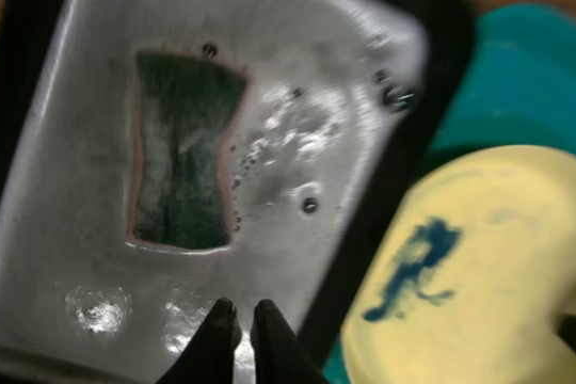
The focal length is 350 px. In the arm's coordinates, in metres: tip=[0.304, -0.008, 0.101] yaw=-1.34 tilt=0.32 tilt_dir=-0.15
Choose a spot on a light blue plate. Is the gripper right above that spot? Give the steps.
Light blue plate: at (517, 106)
Going straight down, the gripper lands at: (225, 237)
Offset right in the picture ≈ 0.172 m
Offset up in the picture ≈ 0.068 m
Picture right, in the arm's axes = (cos(yaw), sin(yaw)) = (cos(-1.34), sin(-1.34)) = (0.229, -0.973)
Picture up, in the arm's axes = (-sin(yaw), cos(yaw)) = (0.973, 0.229)
Move = offset right × picture right + offset up × picture up = 0.172 × (0.229, -0.973) + 0.068 × (0.973, 0.229) = (0.106, -0.152) m
New position = tip + move = (0.304, -0.008) + (0.106, -0.152) = (0.410, -0.160) m
Length of the move = √(0.106² + (-0.152)²) = 0.185 m
Lined up (within 0.02 m)? 0.185 ≥ 0.02, so no
